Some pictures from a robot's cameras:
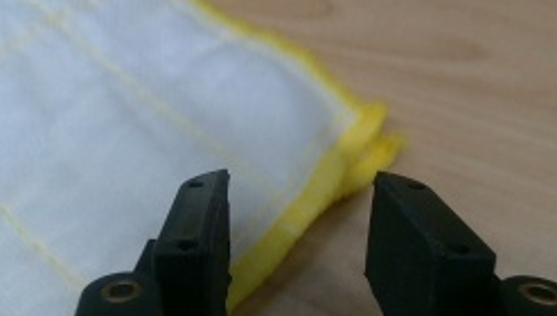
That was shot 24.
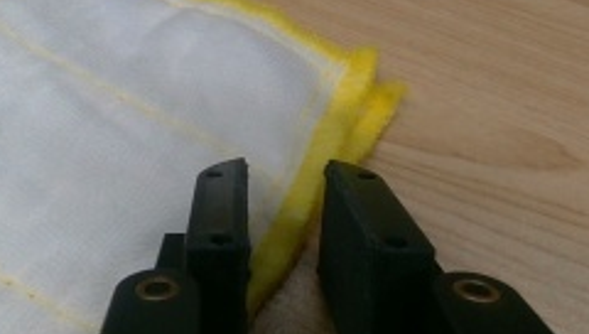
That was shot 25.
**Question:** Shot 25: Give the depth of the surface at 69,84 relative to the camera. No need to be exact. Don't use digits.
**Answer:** Eleven centimetres.

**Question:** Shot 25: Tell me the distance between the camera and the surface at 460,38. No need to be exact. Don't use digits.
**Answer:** Fifteen centimetres.

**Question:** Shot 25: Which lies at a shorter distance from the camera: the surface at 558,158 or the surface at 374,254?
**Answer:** The surface at 374,254.

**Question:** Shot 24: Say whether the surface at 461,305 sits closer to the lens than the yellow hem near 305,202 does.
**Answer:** Yes.

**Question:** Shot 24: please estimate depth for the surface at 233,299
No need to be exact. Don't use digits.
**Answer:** Eleven centimetres.

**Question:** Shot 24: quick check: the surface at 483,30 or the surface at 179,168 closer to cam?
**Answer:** The surface at 179,168.

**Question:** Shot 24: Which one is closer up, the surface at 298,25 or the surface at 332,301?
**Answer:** The surface at 332,301.

